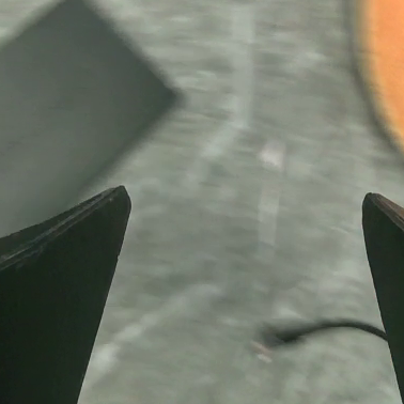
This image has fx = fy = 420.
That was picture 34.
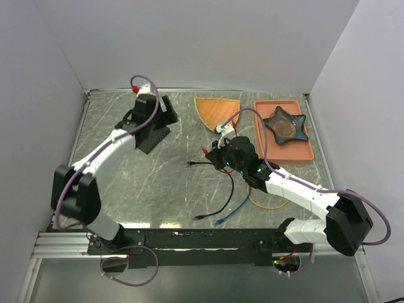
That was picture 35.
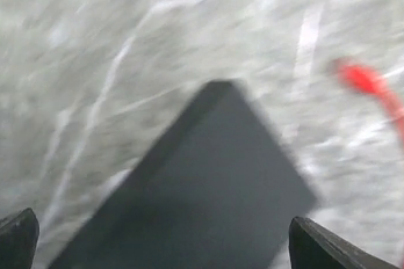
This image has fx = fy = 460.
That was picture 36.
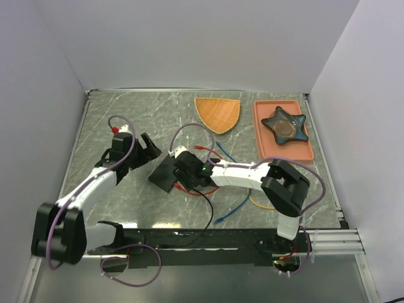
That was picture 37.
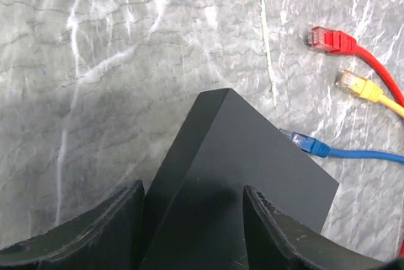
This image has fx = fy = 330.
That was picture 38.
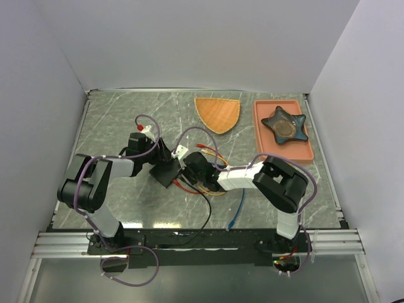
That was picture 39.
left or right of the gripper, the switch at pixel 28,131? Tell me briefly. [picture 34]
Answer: Left, I think.
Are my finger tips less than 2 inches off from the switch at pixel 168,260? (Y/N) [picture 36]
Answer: N
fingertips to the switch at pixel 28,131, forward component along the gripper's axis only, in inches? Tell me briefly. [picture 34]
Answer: It's 3 inches.
